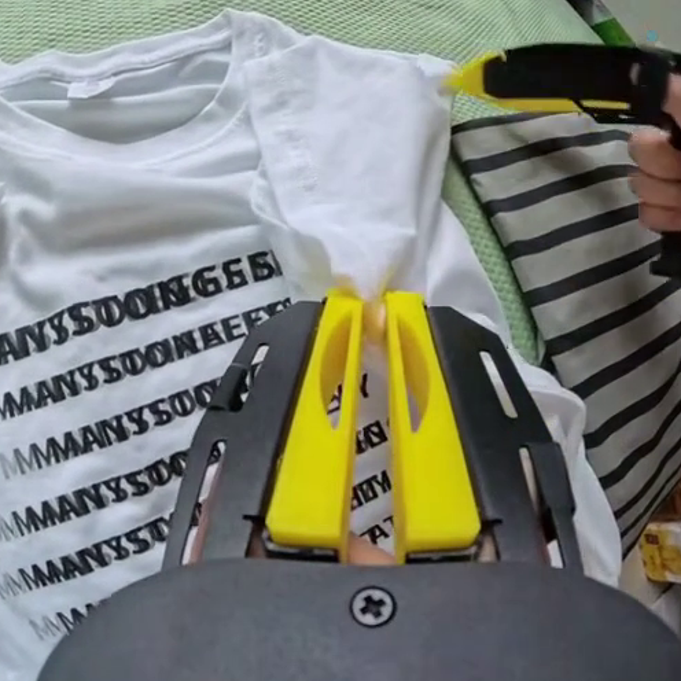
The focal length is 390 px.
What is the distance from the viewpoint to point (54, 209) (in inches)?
8.25

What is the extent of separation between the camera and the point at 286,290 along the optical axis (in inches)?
10.69

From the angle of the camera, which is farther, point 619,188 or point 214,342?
point 619,188

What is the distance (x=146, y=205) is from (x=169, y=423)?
14.5 cm

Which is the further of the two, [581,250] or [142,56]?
[581,250]

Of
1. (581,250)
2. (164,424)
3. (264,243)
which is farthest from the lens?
(581,250)

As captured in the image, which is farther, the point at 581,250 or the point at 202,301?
the point at 581,250

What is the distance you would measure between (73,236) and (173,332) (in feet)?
0.314

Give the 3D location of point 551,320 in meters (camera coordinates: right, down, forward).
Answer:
(0.187, -0.016, 0.310)

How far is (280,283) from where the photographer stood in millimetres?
270

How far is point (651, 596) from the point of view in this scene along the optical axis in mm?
1362

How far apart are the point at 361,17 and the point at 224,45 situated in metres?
0.198

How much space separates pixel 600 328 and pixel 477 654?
35.1 centimetres

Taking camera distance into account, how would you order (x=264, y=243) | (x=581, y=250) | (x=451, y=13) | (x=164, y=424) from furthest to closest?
(x=451, y=13) → (x=581, y=250) → (x=264, y=243) → (x=164, y=424)

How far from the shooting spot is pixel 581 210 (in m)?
0.317

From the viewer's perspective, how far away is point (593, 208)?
0.315 m

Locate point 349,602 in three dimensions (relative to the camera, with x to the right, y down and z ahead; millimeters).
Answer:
(0, 39, 50)

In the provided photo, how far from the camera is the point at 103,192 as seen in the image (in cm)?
22.5

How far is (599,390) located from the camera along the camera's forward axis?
304 millimetres

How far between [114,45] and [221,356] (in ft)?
0.923

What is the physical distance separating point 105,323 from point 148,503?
11.5 cm

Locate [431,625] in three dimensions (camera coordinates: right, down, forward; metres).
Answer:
(0.012, 0.042, 0.046)

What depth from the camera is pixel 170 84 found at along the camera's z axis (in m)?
0.256
